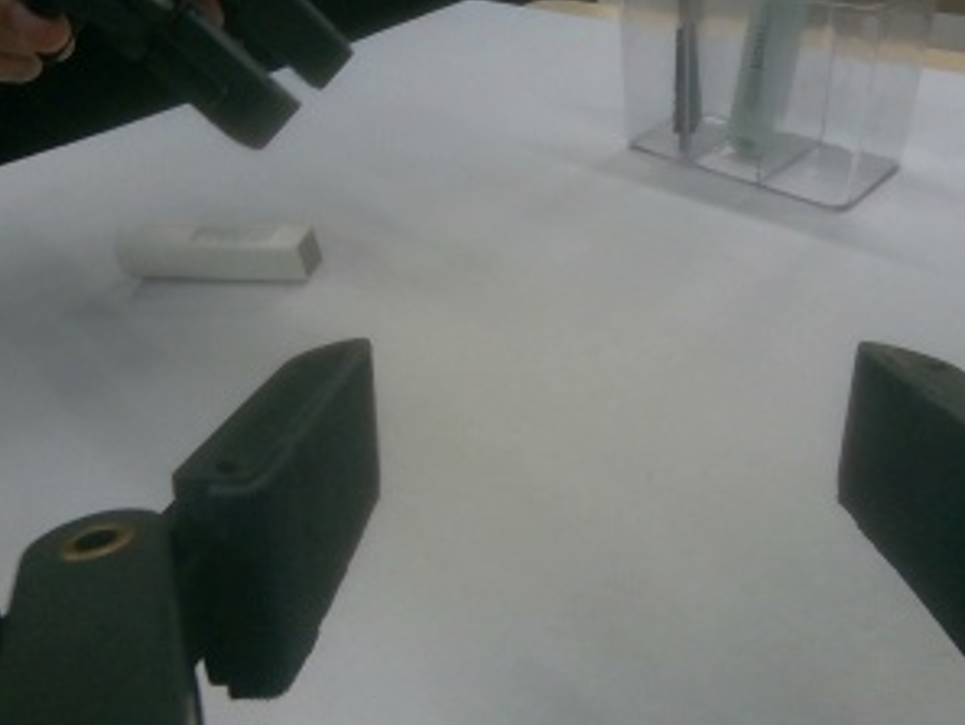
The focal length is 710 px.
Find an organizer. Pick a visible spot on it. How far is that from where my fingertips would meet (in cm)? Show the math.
Where the fingertips would meet: at (600, 376), depth ~ 11.2 cm
Organizer: at (771, 30), depth ~ 28.6 cm
Forward = object depth - fingertip depth = 28.6 - 11.2 = 17.4 cm
Right of the fingertips ~ 8.3 cm
Down from the fingertips ~ -13.0 cm
Straight-line distance = sqrt(forward**2 + right**2 + down**2) = sqrt(17.4**2 + 8.3**2 + (-13.0)**2) = 23.3 cm
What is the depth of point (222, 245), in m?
0.309
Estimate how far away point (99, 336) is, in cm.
29.9
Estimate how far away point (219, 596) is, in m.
0.068
